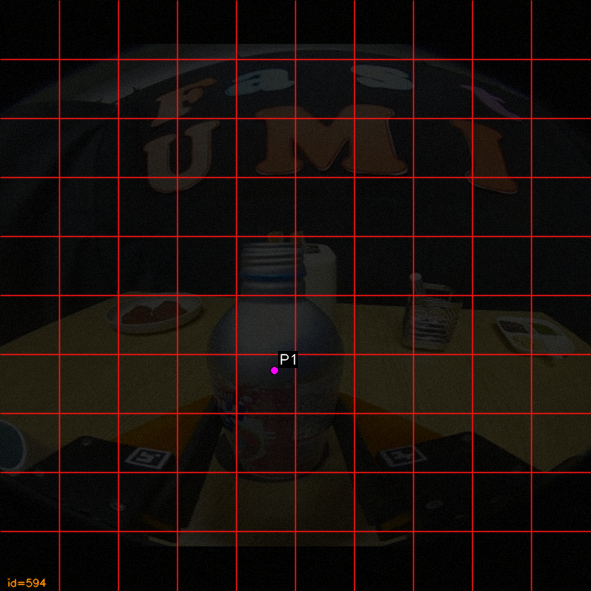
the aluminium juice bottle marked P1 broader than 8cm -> no
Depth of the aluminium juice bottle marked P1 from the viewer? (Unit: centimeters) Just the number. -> 10
